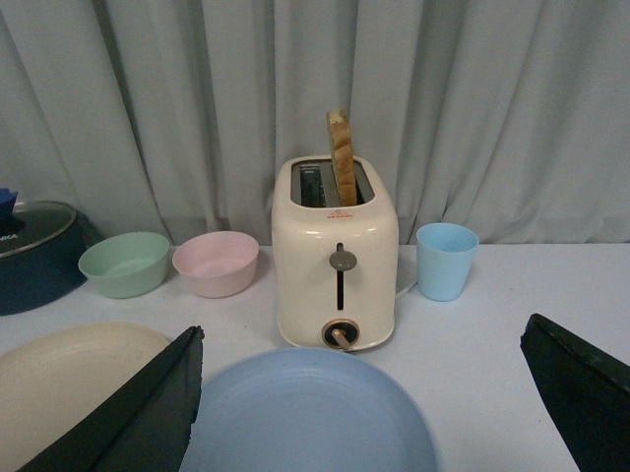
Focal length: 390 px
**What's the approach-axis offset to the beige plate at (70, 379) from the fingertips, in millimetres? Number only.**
199

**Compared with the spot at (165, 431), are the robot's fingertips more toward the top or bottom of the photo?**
top

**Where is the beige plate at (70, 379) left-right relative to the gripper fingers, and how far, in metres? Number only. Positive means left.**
+0.262

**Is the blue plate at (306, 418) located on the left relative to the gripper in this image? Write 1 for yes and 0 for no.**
1

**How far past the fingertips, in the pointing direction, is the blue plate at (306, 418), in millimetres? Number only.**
153

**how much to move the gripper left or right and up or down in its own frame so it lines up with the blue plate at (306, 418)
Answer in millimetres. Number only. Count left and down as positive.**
[+17, +251]

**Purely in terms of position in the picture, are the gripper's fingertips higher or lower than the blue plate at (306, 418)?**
higher

